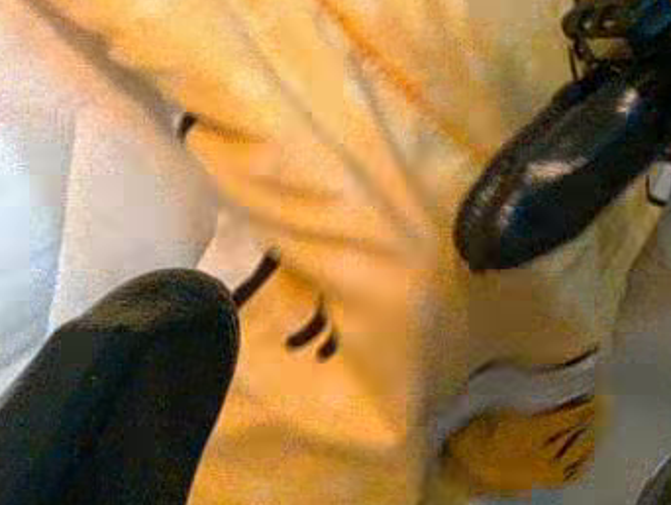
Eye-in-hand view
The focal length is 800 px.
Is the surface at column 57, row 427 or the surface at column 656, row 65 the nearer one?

surface at column 57, row 427

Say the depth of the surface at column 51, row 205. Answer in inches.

10.9

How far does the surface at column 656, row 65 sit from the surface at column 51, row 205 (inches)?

7.8

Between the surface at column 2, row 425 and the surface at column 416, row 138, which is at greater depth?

surface at column 416, row 138

